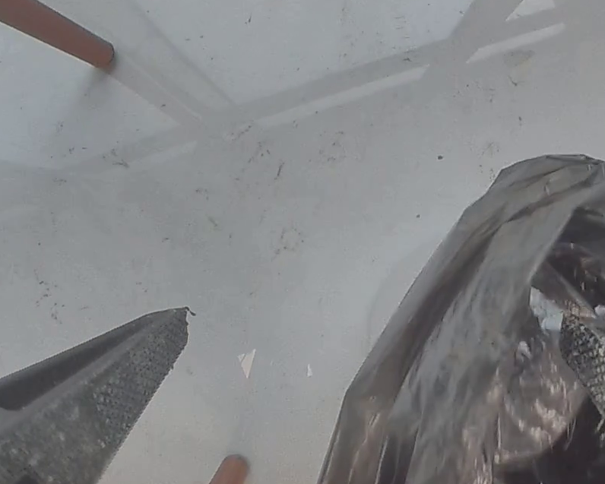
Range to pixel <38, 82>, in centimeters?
36.9 centimeters.
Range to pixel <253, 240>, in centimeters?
36.4 centimeters.
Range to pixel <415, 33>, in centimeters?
32.9 centimeters.
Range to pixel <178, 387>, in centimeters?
38.5 centimeters.
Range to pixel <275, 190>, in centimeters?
35.7 centimeters.
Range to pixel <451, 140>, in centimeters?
34.2 centimeters.
